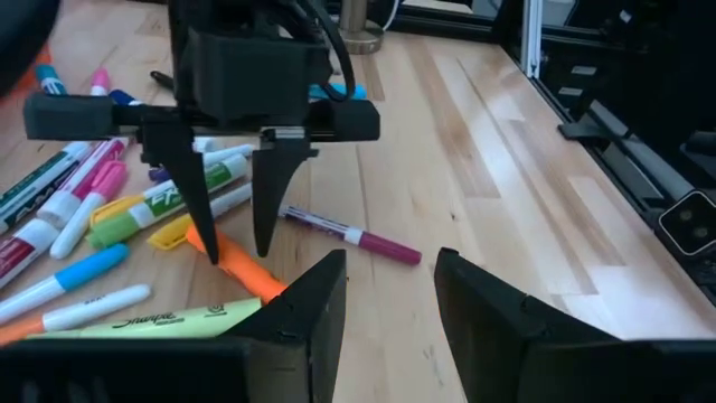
- camera to the point at (x=687, y=380) distance pls
Use mm.
= 37
- So how far is the point at (x=58, y=298) from the point at (x=317, y=202)? Use mm.
= 177
- From where the camera sits, does the point at (x=505, y=35) lie nearer than the point at (x=689, y=384)? (yes/no)
= no
- Figure out whether the point at (x=58, y=298) or the point at (x=84, y=39) is nearer the camera.
= point at (x=58, y=298)
- the depth at the point at (x=176, y=172)? Use mm.
= 192
